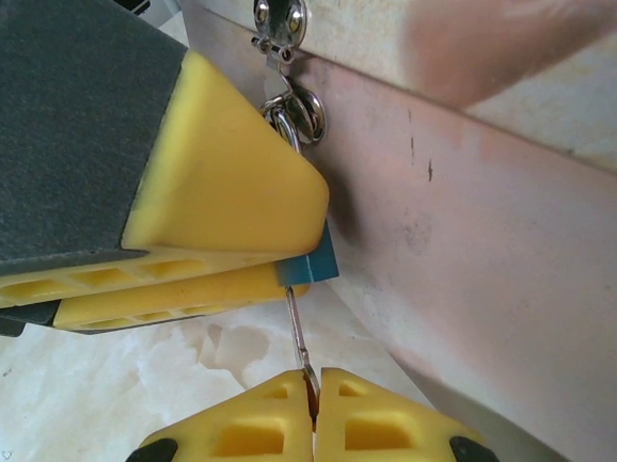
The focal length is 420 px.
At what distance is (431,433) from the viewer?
0.214 ft

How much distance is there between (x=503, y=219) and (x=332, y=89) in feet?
0.145

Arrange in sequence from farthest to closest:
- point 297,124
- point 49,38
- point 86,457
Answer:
point 86,457, point 297,124, point 49,38

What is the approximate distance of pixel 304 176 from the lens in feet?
0.265

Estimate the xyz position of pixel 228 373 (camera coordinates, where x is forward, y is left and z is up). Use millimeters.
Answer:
(192, 37, -66)

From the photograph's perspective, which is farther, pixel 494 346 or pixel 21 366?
pixel 21 366

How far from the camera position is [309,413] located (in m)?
0.073

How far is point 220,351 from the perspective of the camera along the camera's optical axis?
203mm

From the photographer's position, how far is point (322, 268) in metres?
0.088

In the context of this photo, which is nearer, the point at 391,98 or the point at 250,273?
the point at 391,98

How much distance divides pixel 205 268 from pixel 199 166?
0.064 ft

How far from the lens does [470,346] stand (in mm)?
77

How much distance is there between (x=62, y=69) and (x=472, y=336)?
80 millimetres

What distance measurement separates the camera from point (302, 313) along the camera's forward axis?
0.200 m

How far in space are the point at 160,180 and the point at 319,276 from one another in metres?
0.039

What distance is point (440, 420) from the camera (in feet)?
0.225

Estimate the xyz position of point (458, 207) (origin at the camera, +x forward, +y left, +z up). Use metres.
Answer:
(0.065, -0.023, 0.004)
